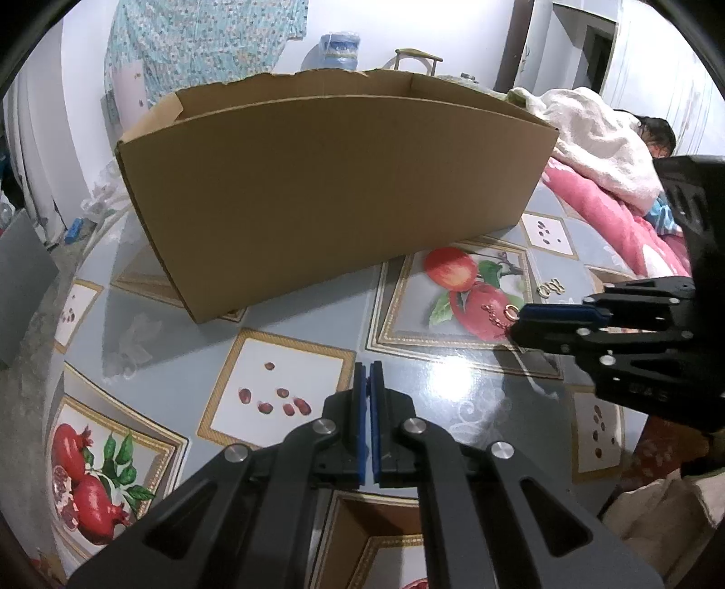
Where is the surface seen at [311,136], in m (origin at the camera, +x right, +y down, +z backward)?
(-0.020, -0.066, -0.092)

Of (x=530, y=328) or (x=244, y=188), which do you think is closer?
(x=244, y=188)

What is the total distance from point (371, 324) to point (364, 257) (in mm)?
43

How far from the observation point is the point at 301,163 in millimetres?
100

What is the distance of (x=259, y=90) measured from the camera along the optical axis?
212mm

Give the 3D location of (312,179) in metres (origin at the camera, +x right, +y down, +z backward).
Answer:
(-0.021, -0.054, -0.110)

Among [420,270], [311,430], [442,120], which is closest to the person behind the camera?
[311,430]

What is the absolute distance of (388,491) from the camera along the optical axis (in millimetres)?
104

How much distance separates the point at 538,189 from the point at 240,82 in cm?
38.2

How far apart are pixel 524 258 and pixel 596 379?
0.152 meters

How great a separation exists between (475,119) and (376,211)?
0.254 feet

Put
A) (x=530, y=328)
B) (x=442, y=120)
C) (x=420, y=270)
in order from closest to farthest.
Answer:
(x=442, y=120), (x=530, y=328), (x=420, y=270)

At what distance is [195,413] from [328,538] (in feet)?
0.284

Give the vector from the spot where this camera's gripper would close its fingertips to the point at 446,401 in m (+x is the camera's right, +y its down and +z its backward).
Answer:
(0.043, 0.015, -0.003)

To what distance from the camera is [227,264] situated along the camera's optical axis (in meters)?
0.123

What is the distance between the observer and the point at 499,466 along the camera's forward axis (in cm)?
6.0

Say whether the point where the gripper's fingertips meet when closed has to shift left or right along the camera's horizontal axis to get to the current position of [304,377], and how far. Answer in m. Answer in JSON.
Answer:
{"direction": "left", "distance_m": 0.029}

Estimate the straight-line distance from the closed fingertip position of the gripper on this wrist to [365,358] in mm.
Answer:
17

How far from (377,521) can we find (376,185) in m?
0.156

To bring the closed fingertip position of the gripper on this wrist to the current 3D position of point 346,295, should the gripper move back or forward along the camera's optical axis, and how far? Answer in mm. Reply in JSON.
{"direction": "forward", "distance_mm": 40}

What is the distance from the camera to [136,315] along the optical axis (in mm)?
142

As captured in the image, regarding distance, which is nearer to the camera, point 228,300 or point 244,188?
point 244,188

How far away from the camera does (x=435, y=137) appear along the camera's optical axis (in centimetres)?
11.8

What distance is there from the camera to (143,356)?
127 mm

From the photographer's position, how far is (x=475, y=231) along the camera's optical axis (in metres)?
0.215

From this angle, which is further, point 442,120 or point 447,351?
point 447,351

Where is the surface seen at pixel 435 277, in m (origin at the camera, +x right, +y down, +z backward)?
(0.050, -0.020, -0.188)
